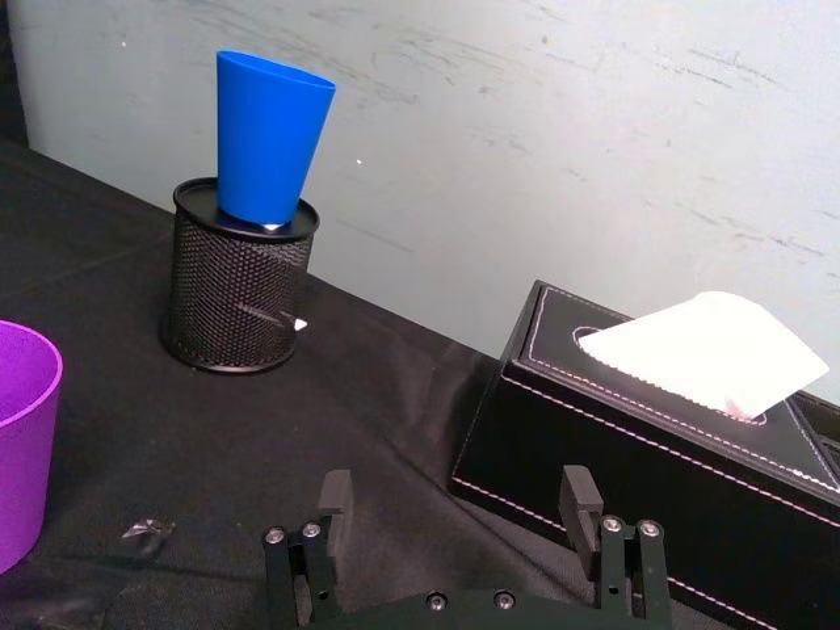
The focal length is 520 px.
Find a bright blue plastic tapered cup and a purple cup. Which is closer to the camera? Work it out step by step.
Bright blue plastic tapered cup: pixel (272, 104), depth ~ 25.6 cm
Purple cup: pixel (30, 360), depth ~ 18.5 cm
Depths: 18.5 < 25.6
Closer: purple cup
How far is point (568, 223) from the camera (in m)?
0.630
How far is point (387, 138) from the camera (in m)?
0.668
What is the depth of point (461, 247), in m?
0.690
